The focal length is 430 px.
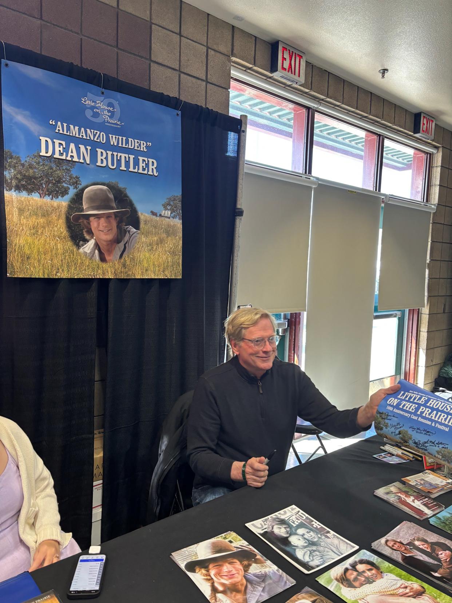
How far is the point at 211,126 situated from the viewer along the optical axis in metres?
2.37

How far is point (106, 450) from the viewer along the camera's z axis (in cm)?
212

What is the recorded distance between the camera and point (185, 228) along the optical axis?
233 centimetres

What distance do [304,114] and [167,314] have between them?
1960mm

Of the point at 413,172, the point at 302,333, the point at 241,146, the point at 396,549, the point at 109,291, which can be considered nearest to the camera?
the point at 396,549

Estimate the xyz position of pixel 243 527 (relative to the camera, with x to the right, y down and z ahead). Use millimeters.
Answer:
(47, 613, 1181)

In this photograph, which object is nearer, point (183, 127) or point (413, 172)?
point (183, 127)

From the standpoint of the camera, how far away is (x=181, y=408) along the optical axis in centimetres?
185

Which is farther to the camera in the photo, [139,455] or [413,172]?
[413,172]

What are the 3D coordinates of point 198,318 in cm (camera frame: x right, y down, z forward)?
(-15, 9, 236)

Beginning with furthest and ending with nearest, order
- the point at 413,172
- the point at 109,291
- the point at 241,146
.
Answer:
the point at 413,172, the point at 241,146, the point at 109,291

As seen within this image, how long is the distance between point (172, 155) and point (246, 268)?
91cm

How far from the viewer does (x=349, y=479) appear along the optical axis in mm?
1481

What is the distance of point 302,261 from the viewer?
10.5ft

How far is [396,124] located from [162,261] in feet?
8.94

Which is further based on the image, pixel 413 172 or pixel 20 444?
pixel 413 172

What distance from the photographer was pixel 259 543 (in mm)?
1114

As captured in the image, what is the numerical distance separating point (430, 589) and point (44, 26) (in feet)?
7.99

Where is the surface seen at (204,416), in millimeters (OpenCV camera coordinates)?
(-81, 438, 1660)

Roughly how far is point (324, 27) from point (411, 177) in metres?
2.20

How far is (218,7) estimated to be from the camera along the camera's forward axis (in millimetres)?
2381

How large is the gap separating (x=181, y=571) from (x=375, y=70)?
330 centimetres

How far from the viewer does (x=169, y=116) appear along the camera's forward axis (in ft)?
7.20
